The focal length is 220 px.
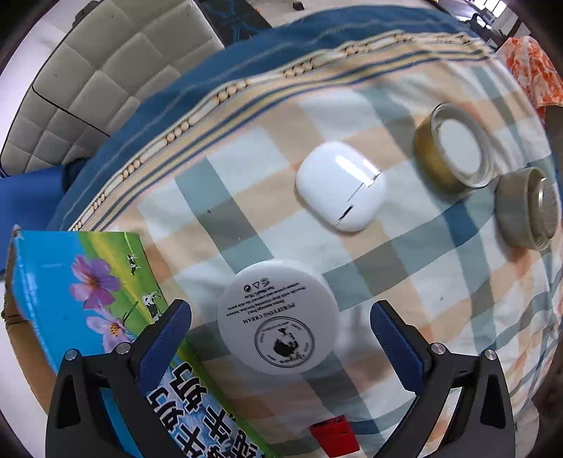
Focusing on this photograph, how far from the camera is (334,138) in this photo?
0.430ft

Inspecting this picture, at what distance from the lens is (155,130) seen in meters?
0.145

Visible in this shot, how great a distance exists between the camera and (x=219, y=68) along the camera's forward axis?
0.439ft

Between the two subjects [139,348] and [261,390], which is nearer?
[139,348]

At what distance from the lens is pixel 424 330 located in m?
0.129

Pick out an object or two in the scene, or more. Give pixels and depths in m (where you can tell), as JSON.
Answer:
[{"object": "white earbud case", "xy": [340, 185], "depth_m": 0.123}, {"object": "grey tin", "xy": [528, 208]}, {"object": "white round cream jar", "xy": [278, 321], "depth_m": 0.110}, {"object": "grey quilted sofa", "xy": [99, 78]}, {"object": "gold-rimmed tin", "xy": [454, 148], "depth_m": 0.106}]

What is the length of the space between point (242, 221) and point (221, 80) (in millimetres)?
116

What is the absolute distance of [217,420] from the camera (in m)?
0.121

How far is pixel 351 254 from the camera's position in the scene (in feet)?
0.444

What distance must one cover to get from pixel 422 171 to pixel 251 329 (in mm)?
153

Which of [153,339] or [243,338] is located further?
[243,338]

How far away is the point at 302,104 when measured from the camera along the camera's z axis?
130 mm

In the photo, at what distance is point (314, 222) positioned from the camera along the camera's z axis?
137 mm

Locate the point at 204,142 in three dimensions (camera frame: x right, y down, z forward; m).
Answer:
(-0.056, -0.071, 0.142)

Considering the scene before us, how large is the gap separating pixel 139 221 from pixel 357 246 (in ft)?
0.554

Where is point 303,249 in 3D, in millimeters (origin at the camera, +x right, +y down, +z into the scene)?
(15, 6, 139)

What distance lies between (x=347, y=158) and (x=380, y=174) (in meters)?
0.023

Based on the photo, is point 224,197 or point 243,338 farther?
point 224,197
